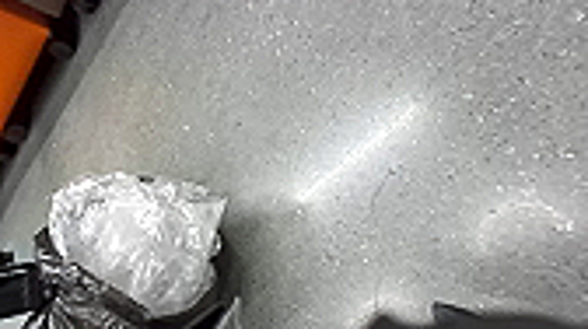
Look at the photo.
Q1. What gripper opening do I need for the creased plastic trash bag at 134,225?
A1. 11.1 centimeters

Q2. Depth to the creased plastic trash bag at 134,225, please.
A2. 31.8 centimeters

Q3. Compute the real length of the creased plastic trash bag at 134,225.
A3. 16.1 centimeters

